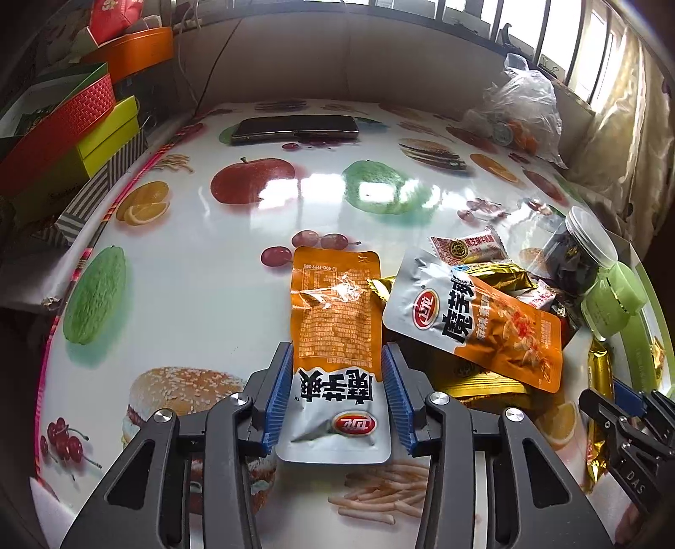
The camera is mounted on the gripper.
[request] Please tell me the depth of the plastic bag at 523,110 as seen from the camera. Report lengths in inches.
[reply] About 12.0 in.
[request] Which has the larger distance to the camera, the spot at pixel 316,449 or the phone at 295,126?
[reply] The phone at 295,126.
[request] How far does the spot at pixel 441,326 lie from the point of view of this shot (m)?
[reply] About 0.121 m.
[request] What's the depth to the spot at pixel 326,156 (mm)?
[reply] About 257 mm.
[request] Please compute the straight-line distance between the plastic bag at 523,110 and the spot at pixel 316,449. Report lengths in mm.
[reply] About 576 mm.
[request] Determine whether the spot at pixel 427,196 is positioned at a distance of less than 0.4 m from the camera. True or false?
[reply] True.
